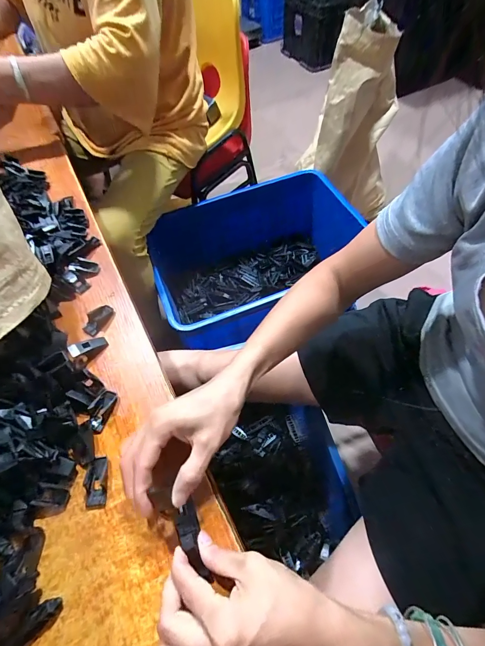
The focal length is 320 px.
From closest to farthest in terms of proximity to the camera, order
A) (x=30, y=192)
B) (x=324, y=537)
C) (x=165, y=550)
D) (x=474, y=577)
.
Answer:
(x=165, y=550) < (x=474, y=577) < (x=30, y=192) < (x=324, y=537)

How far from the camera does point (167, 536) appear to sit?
28.1 cm

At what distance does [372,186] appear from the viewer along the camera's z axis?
46.52 inches

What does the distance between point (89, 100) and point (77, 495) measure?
0.653 m

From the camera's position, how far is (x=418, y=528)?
0.426 m

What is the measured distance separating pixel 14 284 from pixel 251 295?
2.323ft

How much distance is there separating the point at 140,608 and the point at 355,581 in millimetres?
270

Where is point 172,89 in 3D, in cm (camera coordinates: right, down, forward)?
(-15.4, -51.0, 69.5)

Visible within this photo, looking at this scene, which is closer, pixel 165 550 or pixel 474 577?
pixel 165 550

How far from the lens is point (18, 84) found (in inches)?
20.33

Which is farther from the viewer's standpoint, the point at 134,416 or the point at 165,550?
the point at 134,416

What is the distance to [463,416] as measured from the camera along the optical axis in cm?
34.7

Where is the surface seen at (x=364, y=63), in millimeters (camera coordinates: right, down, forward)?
(329, -697, 855)

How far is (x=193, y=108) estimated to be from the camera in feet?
2.546

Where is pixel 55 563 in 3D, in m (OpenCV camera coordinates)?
(-0.161, 0.207, 0.274)

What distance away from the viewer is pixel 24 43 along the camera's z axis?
0.949 metres

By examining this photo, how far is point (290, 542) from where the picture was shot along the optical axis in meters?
0.690

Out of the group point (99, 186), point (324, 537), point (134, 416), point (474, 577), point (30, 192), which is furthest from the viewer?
point (99, 186)

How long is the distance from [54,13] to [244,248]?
72.4 cm

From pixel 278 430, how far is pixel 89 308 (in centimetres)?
56.8

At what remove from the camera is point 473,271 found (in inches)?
9.82

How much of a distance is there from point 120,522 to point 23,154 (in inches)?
28.31

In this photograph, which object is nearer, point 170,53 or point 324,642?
point 324,642
